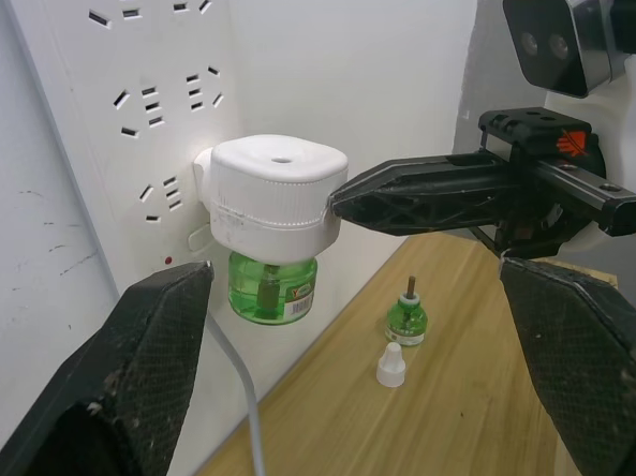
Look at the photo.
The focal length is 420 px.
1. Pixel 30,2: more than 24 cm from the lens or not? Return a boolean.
False
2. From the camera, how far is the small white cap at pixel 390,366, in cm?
It's about 39.7 cm away.
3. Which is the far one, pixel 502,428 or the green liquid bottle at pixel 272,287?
The more distant is pixel 502,428.
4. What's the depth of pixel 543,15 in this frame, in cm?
About 14.7 cm from the camera.
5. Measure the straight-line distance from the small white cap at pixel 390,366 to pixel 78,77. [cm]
I'd say 33.9 cm.
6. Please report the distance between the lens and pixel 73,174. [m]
About 0.160 m.
